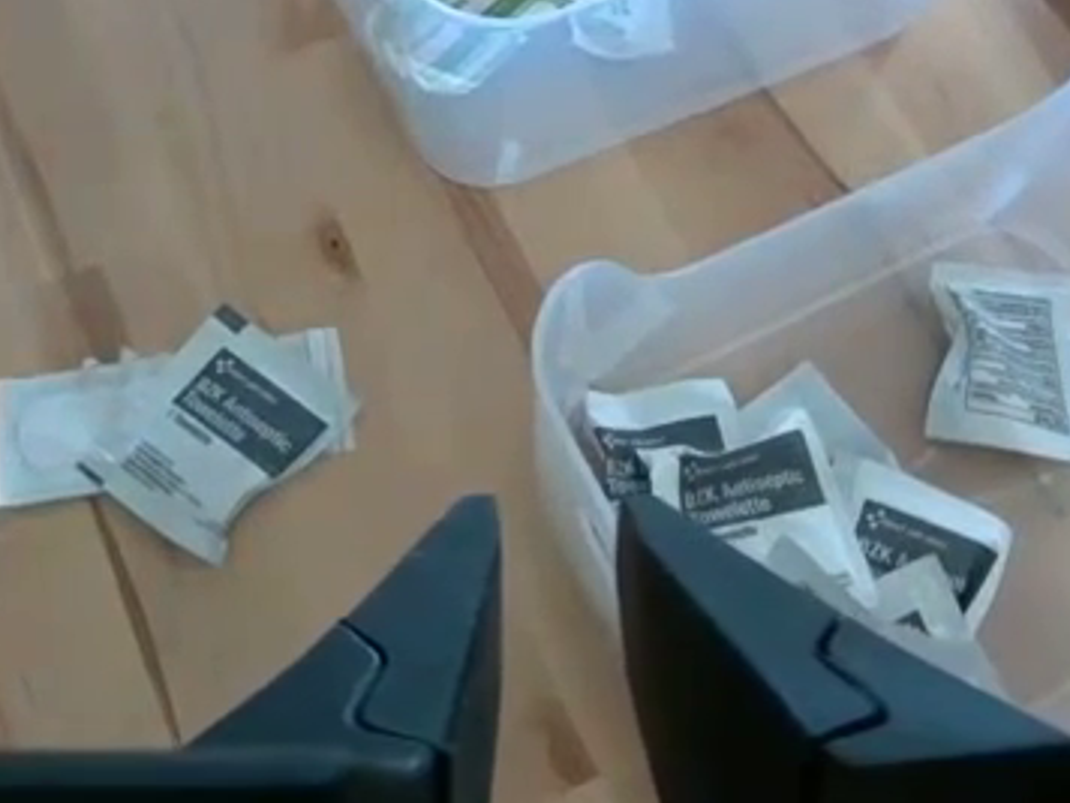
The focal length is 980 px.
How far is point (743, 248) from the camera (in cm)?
23.4
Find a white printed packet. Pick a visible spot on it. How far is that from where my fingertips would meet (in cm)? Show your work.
Where the fingertips would meet: pixel (583, 549), depth ≈ 10.9 cm
White printed packet: pixel (918, 524), depth ≈ 23.9 cm
Forward = object depth - fingertip depth = 23.9 - 10.9 = 13.0 cm
Right of the fingertips ≈ 9.5 cm
Down from the fingertips ≈ 1.6 cm
Straight-line distance = √(forward² + right² + down²) = √(13.0² + 9.5² + 1.6²) = 16.2 cm
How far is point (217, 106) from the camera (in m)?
0.29
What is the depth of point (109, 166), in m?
0.28
